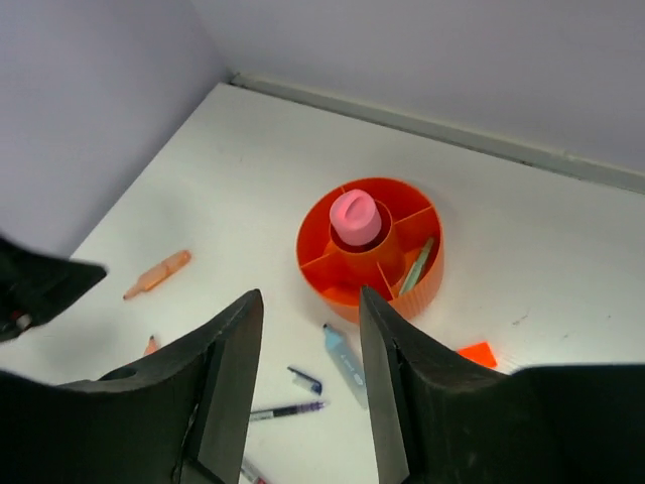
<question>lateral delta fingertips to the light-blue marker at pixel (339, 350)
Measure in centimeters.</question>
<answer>2.2 to the right</answer>
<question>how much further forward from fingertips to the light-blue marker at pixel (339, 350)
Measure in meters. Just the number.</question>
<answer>0.112</answer>
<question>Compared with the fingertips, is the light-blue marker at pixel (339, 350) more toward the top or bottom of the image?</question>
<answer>bottom</answer>
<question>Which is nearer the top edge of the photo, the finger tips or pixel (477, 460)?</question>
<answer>the finger tips</answer>
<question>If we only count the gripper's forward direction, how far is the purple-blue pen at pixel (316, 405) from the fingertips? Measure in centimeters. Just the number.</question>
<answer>6.0</answer>
